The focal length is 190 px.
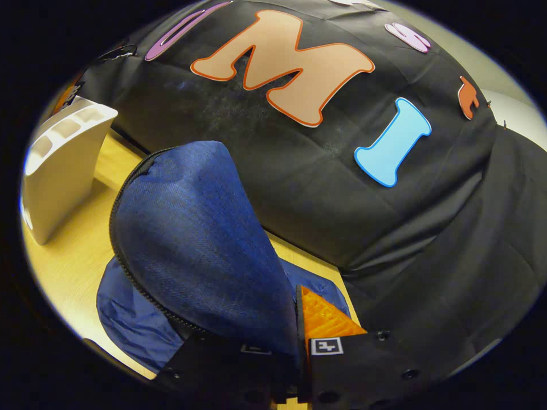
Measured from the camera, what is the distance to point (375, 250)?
543 mm

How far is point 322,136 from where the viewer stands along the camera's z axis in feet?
1.311

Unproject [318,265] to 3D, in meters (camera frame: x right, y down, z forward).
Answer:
(0.143, 0.222, 0.548)

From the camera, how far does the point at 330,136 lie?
40.0 centimetres

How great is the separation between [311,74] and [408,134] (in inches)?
12.66

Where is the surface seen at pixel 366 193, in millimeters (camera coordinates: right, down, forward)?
(253, -37, 458)

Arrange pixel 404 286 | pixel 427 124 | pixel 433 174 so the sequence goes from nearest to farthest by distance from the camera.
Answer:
pixel 427 124 < pixel 433 174 < pixel 404 286

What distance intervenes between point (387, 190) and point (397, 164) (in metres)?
0.092

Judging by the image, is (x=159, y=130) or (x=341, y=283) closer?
(x=159, y=130)

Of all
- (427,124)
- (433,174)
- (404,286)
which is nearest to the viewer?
(427,124)

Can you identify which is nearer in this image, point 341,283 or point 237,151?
point 237,151

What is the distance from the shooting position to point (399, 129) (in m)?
0.373

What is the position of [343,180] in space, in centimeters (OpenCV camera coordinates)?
(17.9, -7.3, 44.6)

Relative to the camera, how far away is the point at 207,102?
0.360m

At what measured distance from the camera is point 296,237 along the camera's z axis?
53.2cm

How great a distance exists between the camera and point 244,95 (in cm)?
35.2

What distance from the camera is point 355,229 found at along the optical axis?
50.9cm

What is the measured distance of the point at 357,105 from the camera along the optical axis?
1.164ft

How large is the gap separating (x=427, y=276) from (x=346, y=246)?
0.422 metres

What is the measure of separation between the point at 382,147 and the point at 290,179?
0.872 ft

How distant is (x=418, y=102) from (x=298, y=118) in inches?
15.15

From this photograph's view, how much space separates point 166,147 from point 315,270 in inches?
23.62

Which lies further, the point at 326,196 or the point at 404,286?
the point at 404,286
